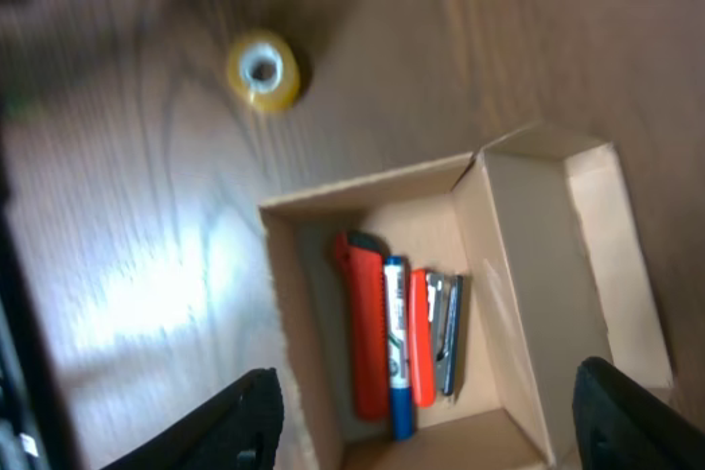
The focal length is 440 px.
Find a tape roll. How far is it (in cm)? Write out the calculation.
Pixel: (263, 62)
Opposite edges: (263, 31), (263, 111)
Size in pixels = 111 − 31 = 80 px
Actual size ≈ 6.1 cm
Depth = focal length × actual size ÷ size in pixels = 440 × 6.1 ÷ 80 = 33.5 cm
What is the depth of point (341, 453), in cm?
32.4
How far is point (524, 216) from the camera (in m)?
0.295
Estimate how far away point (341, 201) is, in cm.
29.1
